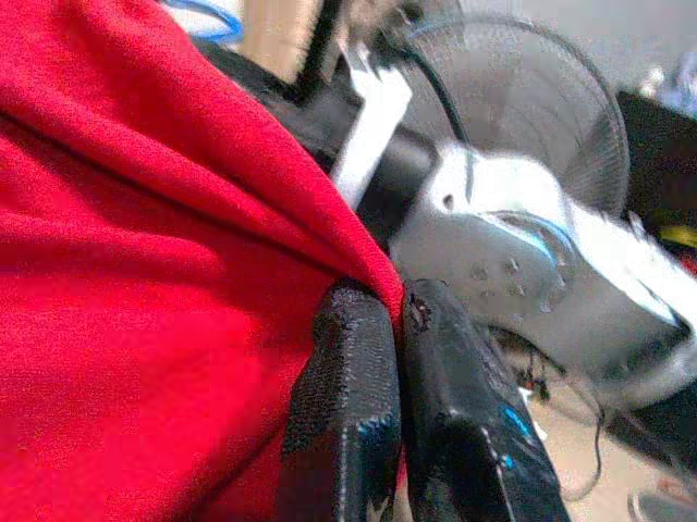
(1) What's the length of the vector from the spot at pixel (606, 345) to the spot at pixel (231, 117)?
a: 17.2 centimetres
b: 9.2 centimetres
Solution: a
(2) Measure the spot at pixel (518, 326) to the spot at pixel (602, 307), straight line.
a: 6.9 centimetres
b: 4.7 centimetres
c: 2.2 centimetres
d: 3.3 centimetres
Solution: d
(3) How far is the spot at pixel (52, 157) from me, looking through this camera?
a: 16.0 centimetres
b: 9.8 centimetres
c: 26.1 centimetres
Solution: b
(4) please estimate depth for the spot at pixel (426, 213)
a: 26.4 centimetres
b: 14.9 centimetres
c: 8.4 centimetres
Solution: b
